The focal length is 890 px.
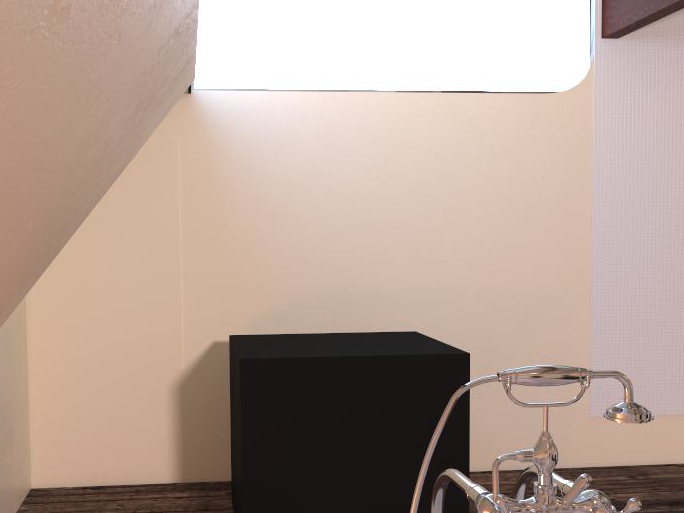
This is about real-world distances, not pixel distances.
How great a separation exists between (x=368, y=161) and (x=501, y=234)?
773mm

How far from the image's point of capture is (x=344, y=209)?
4.40 metres

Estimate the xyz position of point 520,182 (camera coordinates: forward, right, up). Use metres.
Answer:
(4.56, 0.90, 0.37)

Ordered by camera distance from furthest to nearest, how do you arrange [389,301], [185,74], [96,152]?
[389,301] → [185,74] → [96,152]

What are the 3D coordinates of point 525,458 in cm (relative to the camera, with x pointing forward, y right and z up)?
(136, 28, -31)

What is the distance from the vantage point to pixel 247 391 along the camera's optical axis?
323 cm

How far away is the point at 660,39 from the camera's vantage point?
15.4ft

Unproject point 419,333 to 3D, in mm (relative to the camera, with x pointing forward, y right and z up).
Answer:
(4064, 352, -352)

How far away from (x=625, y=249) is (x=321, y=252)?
62.1 inches

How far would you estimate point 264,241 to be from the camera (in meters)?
4.33

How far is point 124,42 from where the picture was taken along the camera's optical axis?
1.01m

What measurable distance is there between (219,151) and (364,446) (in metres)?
1.70

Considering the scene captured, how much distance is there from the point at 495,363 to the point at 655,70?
170 centimetres

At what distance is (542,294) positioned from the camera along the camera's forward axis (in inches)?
181

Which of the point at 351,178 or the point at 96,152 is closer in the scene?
the point at 96,152

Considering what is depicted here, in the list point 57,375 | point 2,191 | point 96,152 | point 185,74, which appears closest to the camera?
point 2,191

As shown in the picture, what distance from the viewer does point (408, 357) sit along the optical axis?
10.9 ft

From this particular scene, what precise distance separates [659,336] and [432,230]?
1331mm

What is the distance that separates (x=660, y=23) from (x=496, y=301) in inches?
65.0

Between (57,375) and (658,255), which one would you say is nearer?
(57,375)

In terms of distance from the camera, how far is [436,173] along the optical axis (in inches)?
176

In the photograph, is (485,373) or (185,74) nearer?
(185,74)

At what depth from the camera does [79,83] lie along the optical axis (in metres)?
0.95
